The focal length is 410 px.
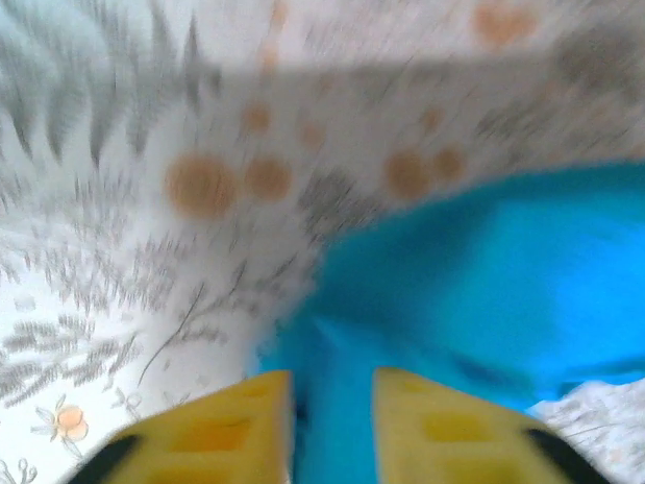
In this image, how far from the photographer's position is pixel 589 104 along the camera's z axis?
39.6cm

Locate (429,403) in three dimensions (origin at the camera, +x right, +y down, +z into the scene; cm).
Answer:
(1.9, 2.9, 7.3)

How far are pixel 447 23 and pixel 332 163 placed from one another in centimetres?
17.0

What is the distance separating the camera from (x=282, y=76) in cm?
27.0

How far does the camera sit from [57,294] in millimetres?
208

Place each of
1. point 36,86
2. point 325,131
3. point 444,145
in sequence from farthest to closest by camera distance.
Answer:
point 444,145
point 325,131
point 36,86

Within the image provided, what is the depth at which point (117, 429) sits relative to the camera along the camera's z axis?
211 millimetres

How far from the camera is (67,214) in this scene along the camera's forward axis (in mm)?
213

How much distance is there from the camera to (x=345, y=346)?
0.259 m

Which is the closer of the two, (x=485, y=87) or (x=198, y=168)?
(x=198, y=168)

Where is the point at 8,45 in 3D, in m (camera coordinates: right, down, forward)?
(-0.164, -0.103, 0.211)

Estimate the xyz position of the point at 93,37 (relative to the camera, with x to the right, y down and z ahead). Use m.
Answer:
(-0.129, -0.116, 0.227)

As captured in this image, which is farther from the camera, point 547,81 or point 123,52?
point 547,81

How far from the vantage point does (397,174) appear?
11.71 inches

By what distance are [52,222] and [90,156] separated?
1.58 inches

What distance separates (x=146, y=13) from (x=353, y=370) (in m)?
0.253

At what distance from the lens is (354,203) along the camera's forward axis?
281 millimetres

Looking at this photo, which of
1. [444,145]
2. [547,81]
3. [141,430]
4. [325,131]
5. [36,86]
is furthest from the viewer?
[547,81]

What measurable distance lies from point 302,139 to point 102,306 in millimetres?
156

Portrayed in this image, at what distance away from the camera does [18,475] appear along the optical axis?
0.636ft

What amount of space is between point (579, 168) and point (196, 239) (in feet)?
1.144

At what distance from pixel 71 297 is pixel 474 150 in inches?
11.81

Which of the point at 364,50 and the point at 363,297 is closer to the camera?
the point at 363,297
